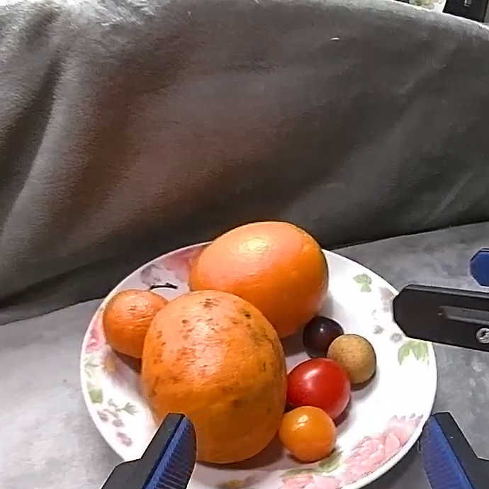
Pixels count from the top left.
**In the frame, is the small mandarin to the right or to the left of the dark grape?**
Left.

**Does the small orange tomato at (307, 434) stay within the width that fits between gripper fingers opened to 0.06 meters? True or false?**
True.

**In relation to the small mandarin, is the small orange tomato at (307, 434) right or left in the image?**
Right.

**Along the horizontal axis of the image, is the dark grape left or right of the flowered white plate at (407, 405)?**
Left.

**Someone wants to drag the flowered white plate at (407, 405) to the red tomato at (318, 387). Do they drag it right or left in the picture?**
Left.

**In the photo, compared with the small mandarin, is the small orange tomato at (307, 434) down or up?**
Down.

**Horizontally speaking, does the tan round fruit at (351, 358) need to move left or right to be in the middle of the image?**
Left.

